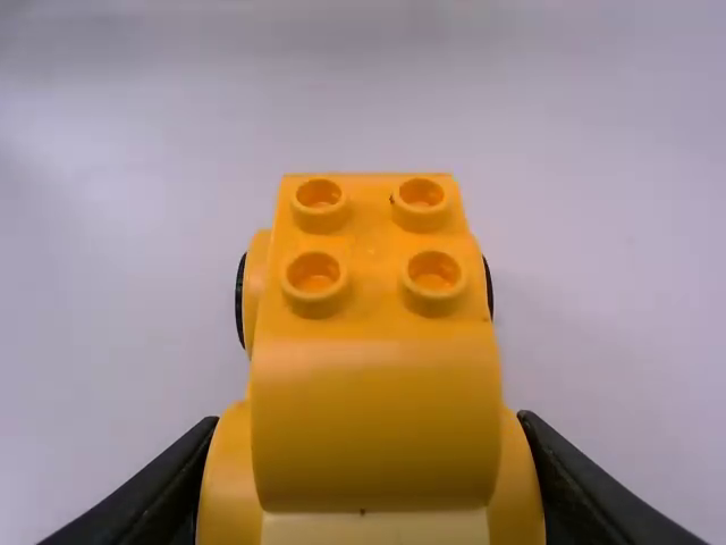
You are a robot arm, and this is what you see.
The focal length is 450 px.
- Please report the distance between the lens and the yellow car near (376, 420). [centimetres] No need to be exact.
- 6 cm
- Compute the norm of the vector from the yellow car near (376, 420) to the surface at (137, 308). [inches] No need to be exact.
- 4 in
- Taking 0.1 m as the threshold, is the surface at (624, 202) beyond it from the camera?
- yes
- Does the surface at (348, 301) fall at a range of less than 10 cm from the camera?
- yes
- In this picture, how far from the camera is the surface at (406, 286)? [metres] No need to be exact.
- 0.07 m
